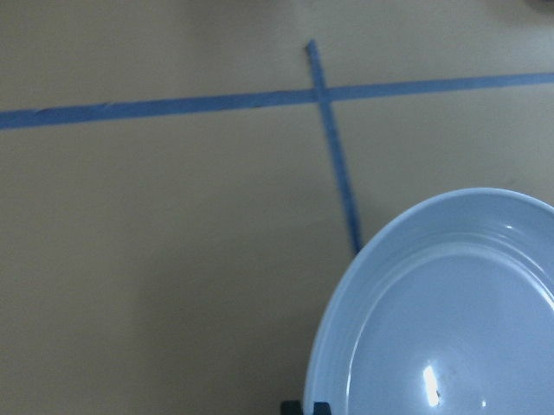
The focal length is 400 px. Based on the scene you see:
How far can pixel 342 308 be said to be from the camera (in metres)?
0.183

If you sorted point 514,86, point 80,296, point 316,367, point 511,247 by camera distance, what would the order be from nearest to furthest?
point 316,367 < point 80,296 < point 511,247 < point 514,86

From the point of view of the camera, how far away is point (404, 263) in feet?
0.656

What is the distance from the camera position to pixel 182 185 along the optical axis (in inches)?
8.91

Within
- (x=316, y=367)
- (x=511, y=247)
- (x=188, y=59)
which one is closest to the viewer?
(x=316, y=367)

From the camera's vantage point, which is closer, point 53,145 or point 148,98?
point 53,145

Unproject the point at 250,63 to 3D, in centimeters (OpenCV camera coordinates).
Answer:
(-1.7, -9.4, 25.8)

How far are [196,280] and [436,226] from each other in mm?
129

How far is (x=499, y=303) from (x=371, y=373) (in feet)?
0.275

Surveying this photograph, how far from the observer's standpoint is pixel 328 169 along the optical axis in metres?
0.262

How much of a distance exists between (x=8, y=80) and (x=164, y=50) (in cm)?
8.5

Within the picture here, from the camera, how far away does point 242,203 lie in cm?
23.9

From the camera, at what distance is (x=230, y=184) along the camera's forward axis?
237 mm

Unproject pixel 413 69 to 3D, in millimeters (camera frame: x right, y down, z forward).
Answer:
(103, -106, 305)

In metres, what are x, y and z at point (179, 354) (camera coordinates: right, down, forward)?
(-0.051, 0.075, 0.210)

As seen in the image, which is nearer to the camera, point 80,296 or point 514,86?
point 80,296

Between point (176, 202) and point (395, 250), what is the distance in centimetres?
11.9

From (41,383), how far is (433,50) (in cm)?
33.3

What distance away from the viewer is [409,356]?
0.201m

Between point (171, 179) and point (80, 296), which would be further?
point (171, 179)

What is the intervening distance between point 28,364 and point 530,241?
258 millimetres

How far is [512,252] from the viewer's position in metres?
0.220

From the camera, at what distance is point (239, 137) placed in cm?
24.4
